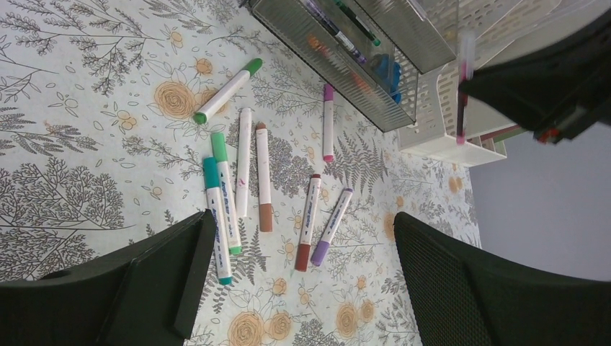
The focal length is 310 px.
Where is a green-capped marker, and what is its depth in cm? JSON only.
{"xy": [219, 149], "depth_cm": 31.6}
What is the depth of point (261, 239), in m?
0.334
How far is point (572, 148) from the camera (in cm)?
69.2
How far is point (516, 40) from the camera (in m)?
0.522
